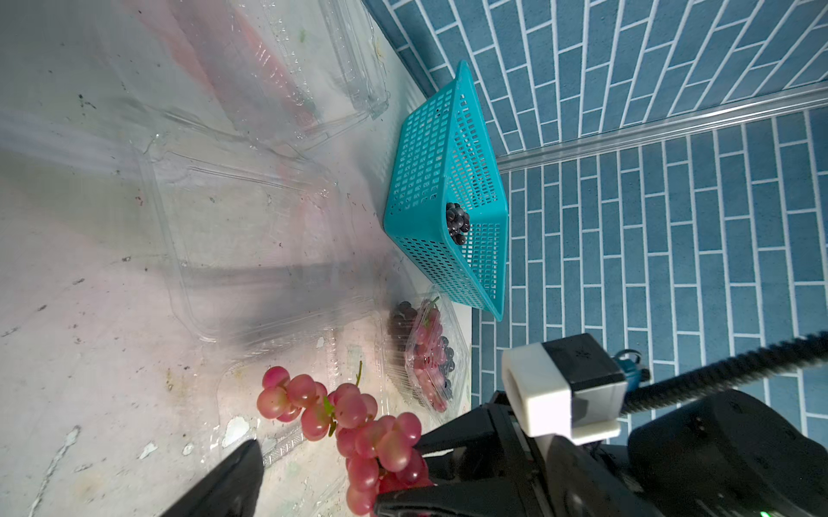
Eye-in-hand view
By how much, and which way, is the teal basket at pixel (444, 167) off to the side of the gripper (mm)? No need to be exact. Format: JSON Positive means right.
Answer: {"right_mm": 43}
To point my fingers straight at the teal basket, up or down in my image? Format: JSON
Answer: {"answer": "up"}
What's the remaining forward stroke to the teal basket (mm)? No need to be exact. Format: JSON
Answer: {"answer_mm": 277}
